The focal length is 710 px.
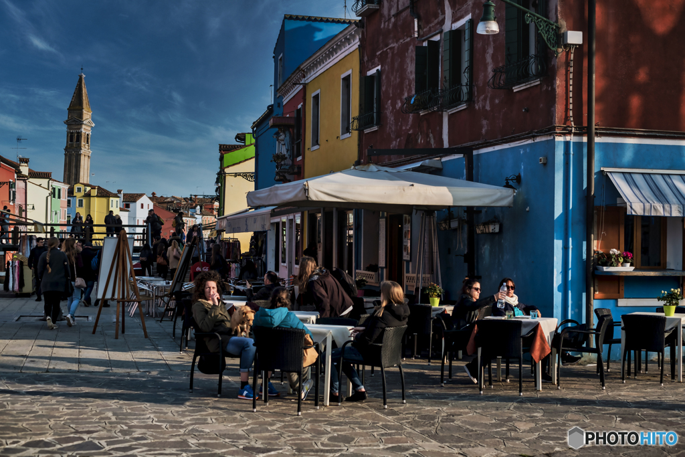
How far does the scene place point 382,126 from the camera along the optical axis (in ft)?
52.8

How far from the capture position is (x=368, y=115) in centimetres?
1662

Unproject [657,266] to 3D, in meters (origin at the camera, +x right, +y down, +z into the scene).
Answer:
(4.74, 0.57, 10.70)

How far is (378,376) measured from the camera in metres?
9.05

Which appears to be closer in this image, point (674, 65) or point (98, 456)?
point (98, 456)

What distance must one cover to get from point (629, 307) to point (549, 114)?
306 cm

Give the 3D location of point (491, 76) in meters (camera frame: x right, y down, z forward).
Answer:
(2.45, -2.50, 11.72)

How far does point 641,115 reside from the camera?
10453 mm

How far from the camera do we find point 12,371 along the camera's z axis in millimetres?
8625

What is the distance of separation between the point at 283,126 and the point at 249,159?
22467 millimetres

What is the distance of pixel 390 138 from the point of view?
51.1 ft

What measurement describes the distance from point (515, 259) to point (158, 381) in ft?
18.8

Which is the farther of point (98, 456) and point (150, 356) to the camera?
point (150, 356)

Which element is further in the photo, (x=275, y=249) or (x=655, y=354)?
(x=275, y=249)

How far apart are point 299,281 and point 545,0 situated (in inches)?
215

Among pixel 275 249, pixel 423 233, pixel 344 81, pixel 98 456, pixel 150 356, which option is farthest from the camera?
pixel 275 249

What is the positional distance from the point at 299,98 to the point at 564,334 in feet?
52.7

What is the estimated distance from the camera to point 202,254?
22719 millimetres

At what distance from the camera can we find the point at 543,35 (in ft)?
32.3

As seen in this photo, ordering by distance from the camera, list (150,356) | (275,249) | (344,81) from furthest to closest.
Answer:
(275,249), (344,81), (150,356)

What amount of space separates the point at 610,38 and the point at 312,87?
1256 cm

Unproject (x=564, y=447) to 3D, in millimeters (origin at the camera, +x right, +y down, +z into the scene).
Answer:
(1779, 1749, 5688)

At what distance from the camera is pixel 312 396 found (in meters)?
7.62
